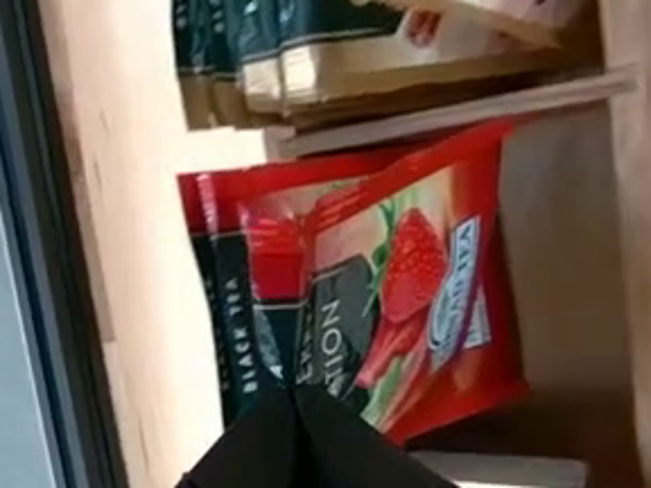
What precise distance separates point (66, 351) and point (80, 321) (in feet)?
0.039

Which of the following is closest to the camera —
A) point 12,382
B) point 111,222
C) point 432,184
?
point 432,184

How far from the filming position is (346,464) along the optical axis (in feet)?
0.258

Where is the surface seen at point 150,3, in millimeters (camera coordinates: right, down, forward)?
(-57, -78, 238)

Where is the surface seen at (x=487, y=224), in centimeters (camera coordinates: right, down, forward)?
(3.6, -0.4, 17.5)

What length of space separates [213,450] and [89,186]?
0.650ft

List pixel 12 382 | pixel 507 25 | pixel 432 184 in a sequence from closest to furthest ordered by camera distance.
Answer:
pixel 507 25 → pixel 432 184 → pixel 12 382

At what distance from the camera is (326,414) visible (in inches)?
3.71

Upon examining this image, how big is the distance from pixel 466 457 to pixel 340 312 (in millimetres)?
54

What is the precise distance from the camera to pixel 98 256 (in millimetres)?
262

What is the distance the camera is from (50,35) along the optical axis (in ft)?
0.853

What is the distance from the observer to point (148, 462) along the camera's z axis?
10.32 inches

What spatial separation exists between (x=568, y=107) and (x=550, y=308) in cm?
6.1

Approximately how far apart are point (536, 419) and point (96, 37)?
186 millimetres

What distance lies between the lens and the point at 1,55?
0.253 metres

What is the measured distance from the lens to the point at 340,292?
0.142 metres

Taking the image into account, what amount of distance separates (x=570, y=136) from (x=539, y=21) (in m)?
0.046

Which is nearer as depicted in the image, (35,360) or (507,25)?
(507,25)

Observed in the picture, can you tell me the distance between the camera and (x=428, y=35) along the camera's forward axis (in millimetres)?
145

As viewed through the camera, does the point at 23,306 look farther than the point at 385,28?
Yes

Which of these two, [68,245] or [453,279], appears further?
[68,245]

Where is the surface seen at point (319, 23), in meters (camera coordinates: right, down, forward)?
(-0.002, -0.040, 0.140)

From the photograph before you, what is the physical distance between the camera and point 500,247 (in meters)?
0.183
